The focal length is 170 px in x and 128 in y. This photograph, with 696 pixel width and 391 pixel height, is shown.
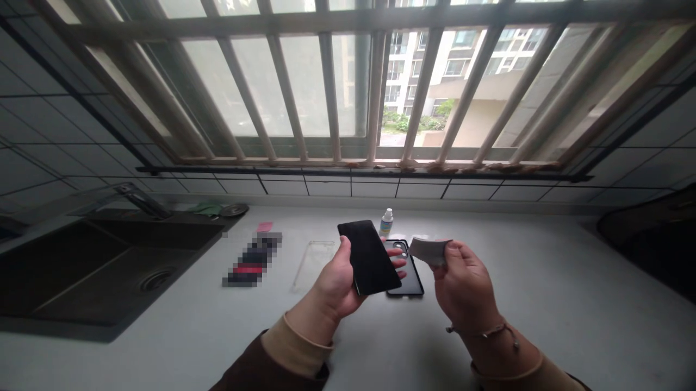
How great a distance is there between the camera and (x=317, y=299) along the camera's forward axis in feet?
0.800

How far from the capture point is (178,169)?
586mm

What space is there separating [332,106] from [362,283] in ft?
1.606

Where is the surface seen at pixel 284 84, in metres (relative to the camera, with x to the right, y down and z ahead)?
(-0.153, -0.337, 0.392)

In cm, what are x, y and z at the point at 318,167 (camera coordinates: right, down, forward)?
(-10.7, -11.8, 53.4)

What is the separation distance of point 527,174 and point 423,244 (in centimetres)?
46.5

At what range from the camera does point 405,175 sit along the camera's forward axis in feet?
1.735

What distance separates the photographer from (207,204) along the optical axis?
0.606 m

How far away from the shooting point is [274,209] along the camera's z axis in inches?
25.12

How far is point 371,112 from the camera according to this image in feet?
1.393

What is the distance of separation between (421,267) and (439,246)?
0.539 ft

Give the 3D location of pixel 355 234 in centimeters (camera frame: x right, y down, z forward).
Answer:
(0.4, 10.0, 34.0)

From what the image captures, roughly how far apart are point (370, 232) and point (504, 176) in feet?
1.562

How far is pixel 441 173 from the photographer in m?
0.515

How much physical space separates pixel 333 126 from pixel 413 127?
0.660ft

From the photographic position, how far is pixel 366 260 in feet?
0.973

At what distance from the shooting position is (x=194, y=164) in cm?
56.8
